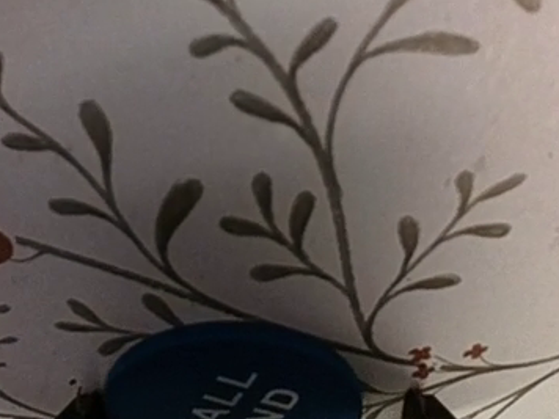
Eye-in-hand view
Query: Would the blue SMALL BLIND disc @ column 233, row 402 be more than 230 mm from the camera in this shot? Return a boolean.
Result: false
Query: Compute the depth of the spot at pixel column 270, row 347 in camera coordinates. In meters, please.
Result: It's about 0.085 m away.
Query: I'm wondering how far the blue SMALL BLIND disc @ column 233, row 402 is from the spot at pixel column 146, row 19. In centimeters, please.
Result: roughly 6.6 cm
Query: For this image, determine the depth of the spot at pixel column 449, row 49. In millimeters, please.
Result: Roughly 62 mm from the viewpoint.
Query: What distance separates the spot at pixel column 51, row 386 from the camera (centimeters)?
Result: About 9.3 cm from the camera.
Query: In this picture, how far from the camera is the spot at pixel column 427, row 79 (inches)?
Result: I'd estimate 2.5 in.
